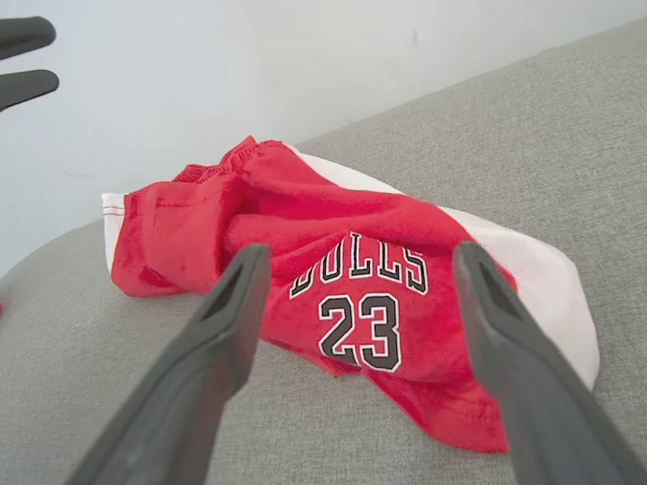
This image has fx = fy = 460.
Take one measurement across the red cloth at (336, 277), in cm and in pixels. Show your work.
Real size ≈ 8.5 cm
Endpoints: (300, 355), (377, 193)
Apparent size = √((377 - 300)² + (355 - 193)²) = 179 px
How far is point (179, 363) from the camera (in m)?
0.073
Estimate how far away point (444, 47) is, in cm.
52.1
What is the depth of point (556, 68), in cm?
33.8
